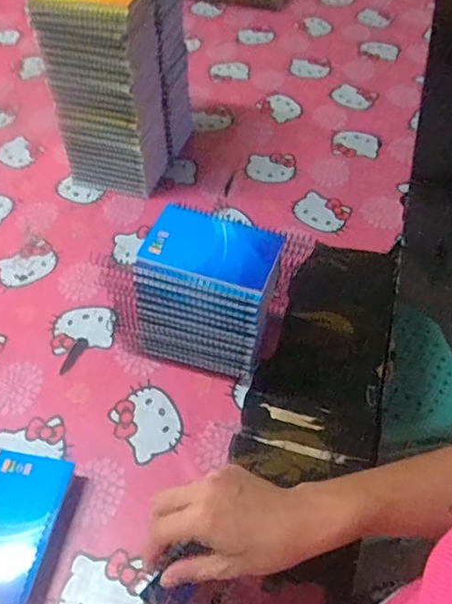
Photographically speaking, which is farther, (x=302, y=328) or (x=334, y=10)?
(x=334, y=10)

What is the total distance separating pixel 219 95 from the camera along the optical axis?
1048 mm

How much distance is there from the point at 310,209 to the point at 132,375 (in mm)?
381

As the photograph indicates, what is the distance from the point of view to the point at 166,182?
86.9 cm

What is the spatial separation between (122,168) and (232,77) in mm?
409

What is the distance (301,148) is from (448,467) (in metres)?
0.619

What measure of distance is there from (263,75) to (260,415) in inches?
29.69

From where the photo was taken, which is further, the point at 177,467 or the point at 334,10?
the point at 334,10

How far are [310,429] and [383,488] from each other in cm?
17.9

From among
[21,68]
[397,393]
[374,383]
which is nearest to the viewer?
[374,383]

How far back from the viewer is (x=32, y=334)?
2.253 feet

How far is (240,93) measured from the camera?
105.4cm

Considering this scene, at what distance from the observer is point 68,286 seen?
736mm

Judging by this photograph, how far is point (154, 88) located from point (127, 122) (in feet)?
0.261

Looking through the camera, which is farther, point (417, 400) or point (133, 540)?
point (417, 400)

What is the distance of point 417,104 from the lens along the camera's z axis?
102.2cm

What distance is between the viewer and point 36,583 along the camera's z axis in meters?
0.511

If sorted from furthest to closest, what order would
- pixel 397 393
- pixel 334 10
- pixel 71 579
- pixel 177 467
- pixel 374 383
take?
1. pixel 334 10
2. pixel 397 393
3. pixel 374 383
4. pixel 177 467
5. pixel 71 579

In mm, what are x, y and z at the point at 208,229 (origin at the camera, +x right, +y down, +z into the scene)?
(-19, -76, 562)

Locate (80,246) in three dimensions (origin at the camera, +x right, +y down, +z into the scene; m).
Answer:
(-0.214, -0.081, 0.785)

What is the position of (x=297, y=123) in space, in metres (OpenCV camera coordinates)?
(0.127, -0.321, 0.968)

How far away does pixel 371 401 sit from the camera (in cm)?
63.5

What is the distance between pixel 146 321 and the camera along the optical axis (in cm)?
59.4
